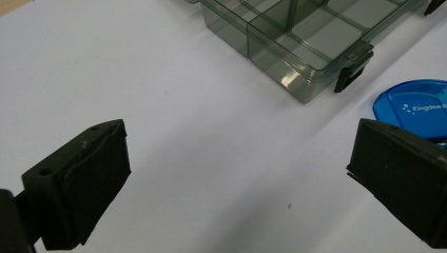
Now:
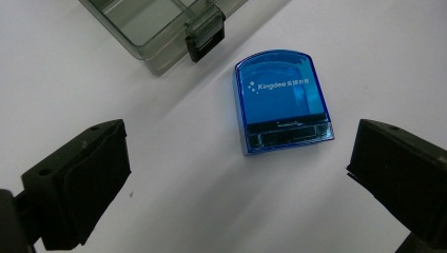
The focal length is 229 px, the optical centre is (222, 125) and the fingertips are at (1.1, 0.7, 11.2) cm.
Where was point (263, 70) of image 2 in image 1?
[415, 94]
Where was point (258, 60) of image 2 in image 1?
[408, 87]
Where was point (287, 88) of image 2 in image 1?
[442, 109]
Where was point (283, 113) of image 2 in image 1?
[441, 131]
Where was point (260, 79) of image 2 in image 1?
[414, 102]
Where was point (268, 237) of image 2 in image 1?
out of view
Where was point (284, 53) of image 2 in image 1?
[430, 82]
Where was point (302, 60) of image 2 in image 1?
out of view
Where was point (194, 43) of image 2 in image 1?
[349, 73]
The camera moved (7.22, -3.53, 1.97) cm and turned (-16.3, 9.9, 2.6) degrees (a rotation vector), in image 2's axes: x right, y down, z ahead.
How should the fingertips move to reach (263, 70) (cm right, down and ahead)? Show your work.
In image 1: (415, 94)
Lens distortion: small
With the camera's turn undone = (415, 94) rotated by (16.3, -9.9, -2.6) degrees = (365, 23)
Parallax in x = 365 - 263 = 102 px
Pixels from centre = 365 - 222 = 143 px
Depth = (focal length × move right - pixels from centre × move ahead) / parallax = (229 × 7.22 - 143 × 1.97) / 102 = (1653.38 - 281.71) / 102 = 1371.67 / 102 = 13.4 cm
Right of the camera = (x - centre x) × depth / focal length = (263 - 222) × 13.4 / 229 = 2.4 cm
Down from the camera = (y - centre y) × depth / focal length = (70 - 125) × 13.4 / 229 = -3.2 cm
Offset = (right, down, depth) - fingertips = (2.4, -3.2, 13.4) - (1.1, 0.7, 11.2) = (1.3, -3.9, 2.2) cm
If I closed now, would that point be between the fingertips? no
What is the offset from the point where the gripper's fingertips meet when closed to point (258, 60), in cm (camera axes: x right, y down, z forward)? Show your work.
In image 1: (408, 87)
Lens distortion: small
With the camera's turn undone = (408, 87) rotated by (16.3, -9.9, -2.6) degrees = (360, 16)
Parallax in x = 360 - 258 = 102 px
Pixels from centre = 360 - 222 = 138 px
Depth = (focal length × move right - pixels from centre × move ahead) / parallax = (229 × 7.22 - 138 × 1.97) / 102 = (1653.38 - 271.86) / 102 = 1381.52 / 102 = 13.5 cm
Right of the camera = (x - centre x) × depth / focal length = (258 - 222) × 13.5 / 229 = 2.1 cm
Down from the camera = (y - centre y) × depth / focal length = (60 - 125) × 13.5 / 229 = -3.8 cm
Offset = (right, down, depth) - fingertips = (2.1, -3.8, 13.5) - (1.1, 0.7, 11.2) = (1.0, -4.5, 2.3) cm
If I closed now, would that point be between the fingertips? no
